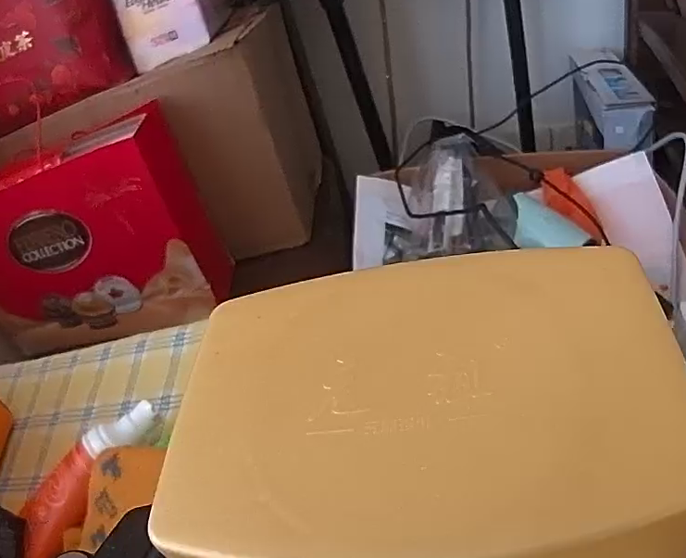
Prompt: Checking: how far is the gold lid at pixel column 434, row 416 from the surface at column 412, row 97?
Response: The distance is about 862 millimetres.

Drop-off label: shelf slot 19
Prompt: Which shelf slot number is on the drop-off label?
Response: Slot 19.

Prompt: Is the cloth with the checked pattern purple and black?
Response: No, the checked cloth is yellow with blue and white lines.

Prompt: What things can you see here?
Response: There is a gold lid-like object, red packages, cardboard boxes, a checked cloth, black cables, papers and an orange-red bottle with a white top.

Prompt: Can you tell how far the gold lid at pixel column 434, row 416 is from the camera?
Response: Roughly 83 millimetres.

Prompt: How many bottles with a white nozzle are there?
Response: Just one.

